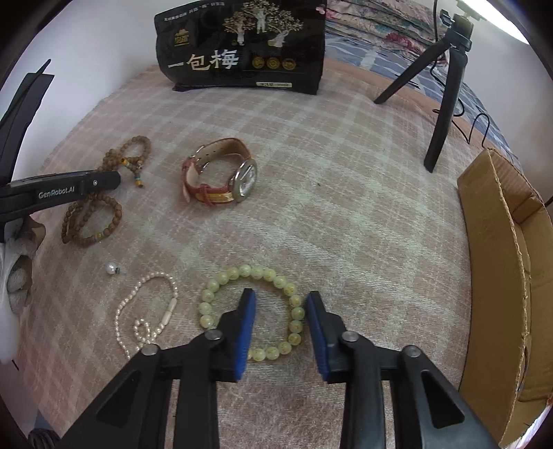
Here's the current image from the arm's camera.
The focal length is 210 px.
What's the distance to the point at x=188, y=230 from the camera position in m? Tell me briefly.
About 0.141 m.
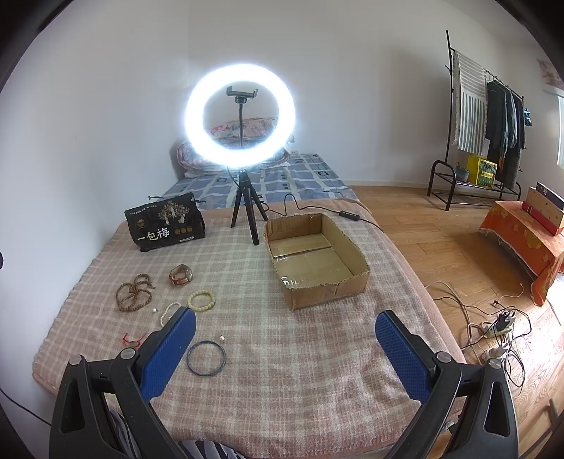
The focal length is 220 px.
What's the distance to the point at x=225, y=102 from the camera position in m? Tell me briefly.
About 1.400 m.
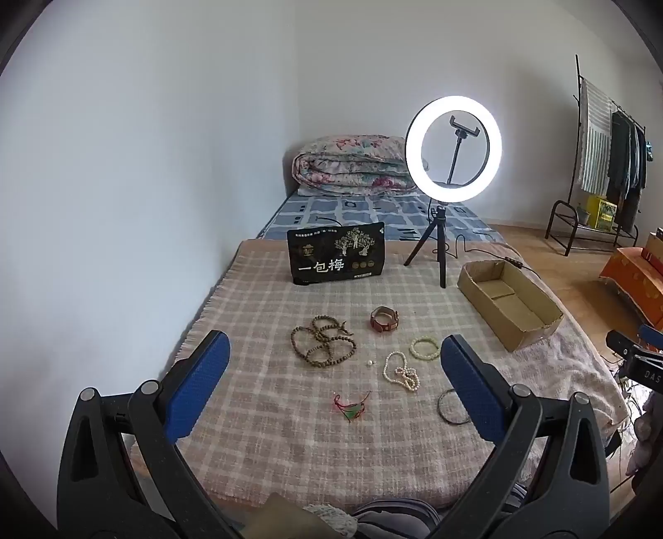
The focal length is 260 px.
What's the distance to the point at x=328, y=108 from the camera position in m? Tell me briefly.
About 1.514 m.
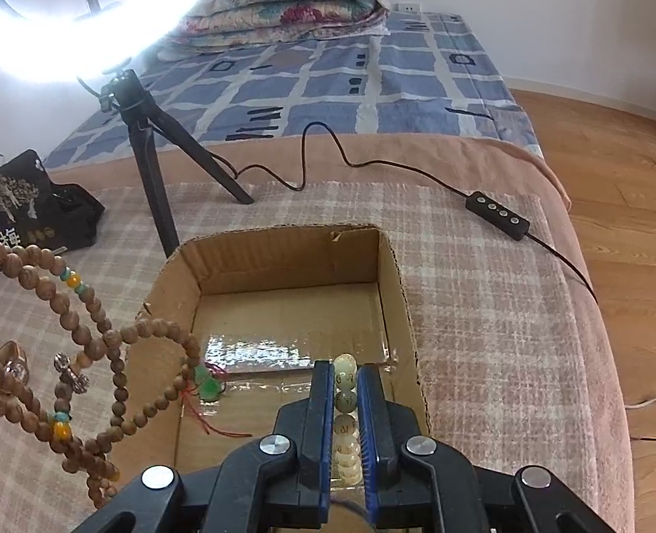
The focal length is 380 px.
What's the distance to the point at x=396, y=100 from the camera position in m? Tell me briefly.
About 0.580 m.
